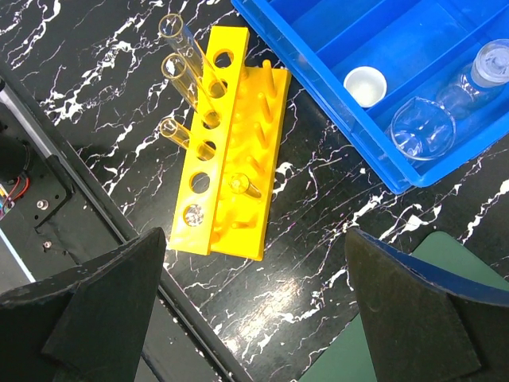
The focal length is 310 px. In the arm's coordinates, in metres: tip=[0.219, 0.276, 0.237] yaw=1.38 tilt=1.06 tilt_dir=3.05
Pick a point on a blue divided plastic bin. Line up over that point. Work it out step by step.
Blue divided plastic bin: pixel (417, 41)
Going straight down, the gripper lands at: (290, 244)
Gap right in the image ~ 0.159 m
Gap up in the image ~ 0.234 m
Image right, in the arm's axes = (cos(yaw), sin(yaw)) = (cos(1.38), sin(1.38)) = (0.190, 0.982)
Image up, in the arm's axes = (-sin(yaw), cos(yaw)) = (-0.982, 0.190)
Move = gap right * image right + gap up * image up = 0.159 * (0.190, 0.982) + 0.234 * (-0.982, 0.190) = (-0.200, 0.201) m
Goal = tip + move = (0.219, 0.276) + (-0.200, 0.201) = (0.019, 0.477) m
Length of the move = sqrt((-0.200)**2 + 0.201**2) = 0.284 m
Already lined up (within 0.02 m)? 0.284 >= 0.02, so no
